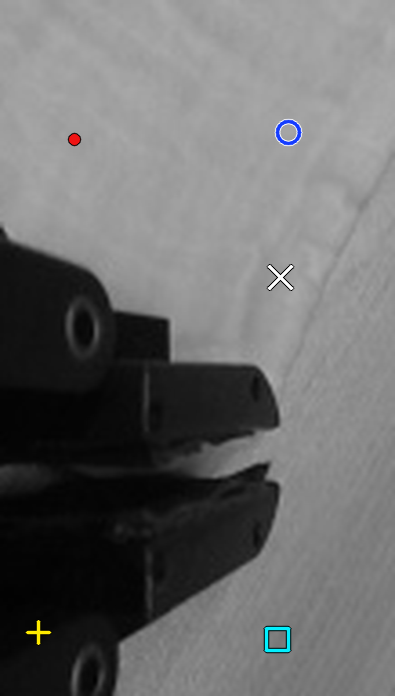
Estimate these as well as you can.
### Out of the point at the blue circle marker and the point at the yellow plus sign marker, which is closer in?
The point at the yellow plus sign marker

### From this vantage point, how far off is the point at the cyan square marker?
12.0 cm

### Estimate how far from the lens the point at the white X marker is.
12.7 cm

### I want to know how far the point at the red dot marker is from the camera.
11.7 cm

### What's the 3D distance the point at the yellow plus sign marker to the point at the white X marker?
7.7 cm

